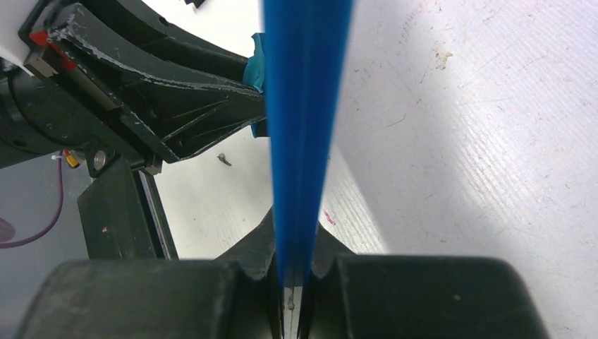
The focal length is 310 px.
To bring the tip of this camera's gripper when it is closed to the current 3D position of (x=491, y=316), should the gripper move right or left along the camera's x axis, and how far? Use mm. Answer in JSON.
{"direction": "right", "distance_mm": 23}

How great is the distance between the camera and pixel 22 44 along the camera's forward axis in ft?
0.442

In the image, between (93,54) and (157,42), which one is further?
(157,42)

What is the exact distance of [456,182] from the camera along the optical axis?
239 mm

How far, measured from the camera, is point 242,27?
36.7cm

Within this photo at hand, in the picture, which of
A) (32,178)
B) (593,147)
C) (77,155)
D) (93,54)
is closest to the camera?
(93,54)

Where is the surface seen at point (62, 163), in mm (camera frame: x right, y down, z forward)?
(-412, -10, 532)

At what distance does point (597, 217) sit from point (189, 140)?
0.892ft

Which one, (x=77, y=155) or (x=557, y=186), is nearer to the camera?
(x=557, y=186)

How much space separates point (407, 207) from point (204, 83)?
184mm

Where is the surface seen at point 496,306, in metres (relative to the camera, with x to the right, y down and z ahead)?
(0.020, 0.014, 0.031)

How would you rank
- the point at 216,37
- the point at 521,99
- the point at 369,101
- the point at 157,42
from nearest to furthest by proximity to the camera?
the point at 157,42 < the point at 521,99 < the point at 369,101 < the point at 216,37

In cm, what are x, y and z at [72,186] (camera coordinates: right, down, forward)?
(-37.3, 2.8, 50.5)

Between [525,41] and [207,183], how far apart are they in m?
0.329

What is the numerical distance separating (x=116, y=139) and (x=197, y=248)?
21.3cm

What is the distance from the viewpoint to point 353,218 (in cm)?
27.4

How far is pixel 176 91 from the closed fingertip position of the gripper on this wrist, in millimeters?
94

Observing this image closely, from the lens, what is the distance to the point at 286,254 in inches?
2.76

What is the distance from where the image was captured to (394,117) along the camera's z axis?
0.881ft

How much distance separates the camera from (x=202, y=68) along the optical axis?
192 mm

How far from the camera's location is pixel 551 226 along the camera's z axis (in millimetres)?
207

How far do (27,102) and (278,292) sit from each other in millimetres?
180

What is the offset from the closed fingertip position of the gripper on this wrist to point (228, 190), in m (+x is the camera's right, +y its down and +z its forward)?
(-0.074, 0.006, 0.197)

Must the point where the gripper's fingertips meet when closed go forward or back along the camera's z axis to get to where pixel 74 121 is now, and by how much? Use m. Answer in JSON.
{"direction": "forward", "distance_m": 0.024}

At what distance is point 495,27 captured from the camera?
240mm

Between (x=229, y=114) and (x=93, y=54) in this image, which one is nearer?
(x=93, y=54)

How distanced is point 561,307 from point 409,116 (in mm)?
169
